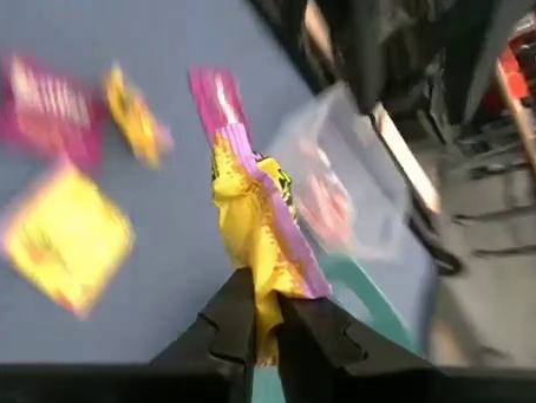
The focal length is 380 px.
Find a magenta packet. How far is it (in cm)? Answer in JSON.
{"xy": [47, 116], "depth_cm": 28.3}
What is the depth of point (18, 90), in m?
0.270
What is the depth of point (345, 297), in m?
0.357
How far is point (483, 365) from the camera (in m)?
3.078
